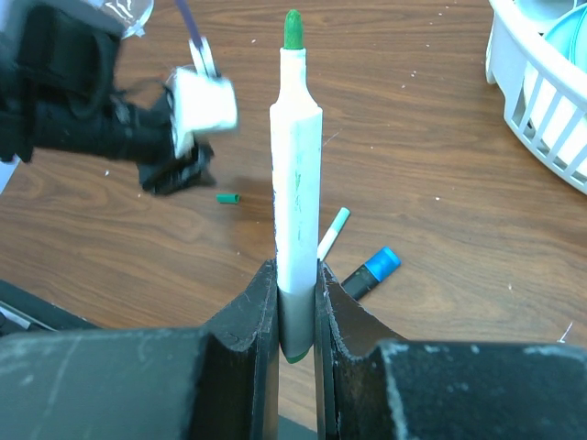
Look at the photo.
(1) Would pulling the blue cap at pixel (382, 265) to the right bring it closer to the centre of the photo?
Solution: no
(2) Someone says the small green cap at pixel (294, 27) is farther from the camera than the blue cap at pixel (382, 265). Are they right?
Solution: no
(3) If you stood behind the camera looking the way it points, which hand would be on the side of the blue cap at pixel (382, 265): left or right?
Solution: right
